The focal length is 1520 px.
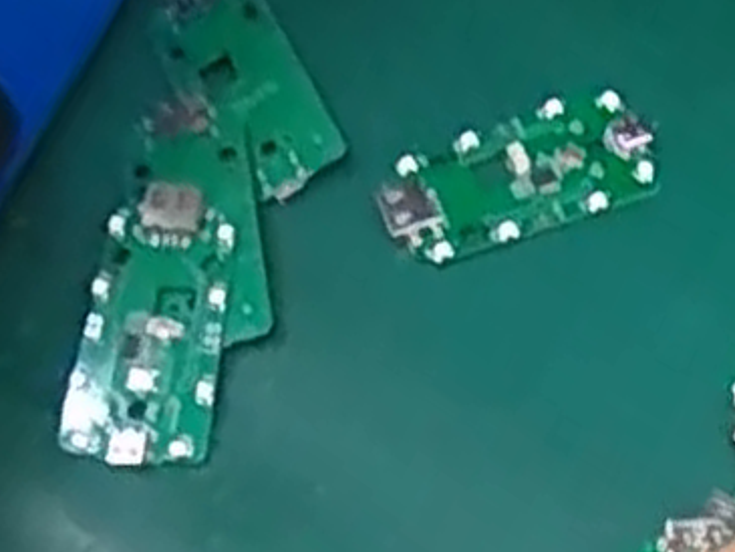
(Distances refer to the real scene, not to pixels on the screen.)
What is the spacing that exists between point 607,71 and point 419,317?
7.8 cm

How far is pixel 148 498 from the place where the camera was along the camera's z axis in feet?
1.092

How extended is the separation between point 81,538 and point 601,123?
15.0cm

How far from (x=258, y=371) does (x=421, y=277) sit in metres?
0.042

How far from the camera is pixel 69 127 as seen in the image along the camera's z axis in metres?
0.374

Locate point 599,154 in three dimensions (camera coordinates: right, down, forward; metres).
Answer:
(0.054, -0.029, 0.355)

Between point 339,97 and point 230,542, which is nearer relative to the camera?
point 230,542

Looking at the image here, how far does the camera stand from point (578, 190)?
0.352 metres

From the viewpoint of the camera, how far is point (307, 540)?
326 mm

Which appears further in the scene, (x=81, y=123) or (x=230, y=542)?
(x=81, y=123)

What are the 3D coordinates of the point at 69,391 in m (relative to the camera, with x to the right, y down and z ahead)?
(-0.064, 0.025, 0.341)

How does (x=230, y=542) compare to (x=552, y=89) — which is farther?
(x=552, y=89)

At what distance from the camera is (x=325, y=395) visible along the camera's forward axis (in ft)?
1.114

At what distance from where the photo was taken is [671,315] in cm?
33.5

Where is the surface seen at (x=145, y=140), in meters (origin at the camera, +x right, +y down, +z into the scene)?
(-0.051, -0.032, 0.370)

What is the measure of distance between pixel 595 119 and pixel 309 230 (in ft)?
0.237

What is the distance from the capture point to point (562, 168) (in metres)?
0.354

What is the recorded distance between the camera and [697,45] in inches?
14.46

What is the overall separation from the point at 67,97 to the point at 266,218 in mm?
59

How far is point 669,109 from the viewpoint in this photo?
359mm
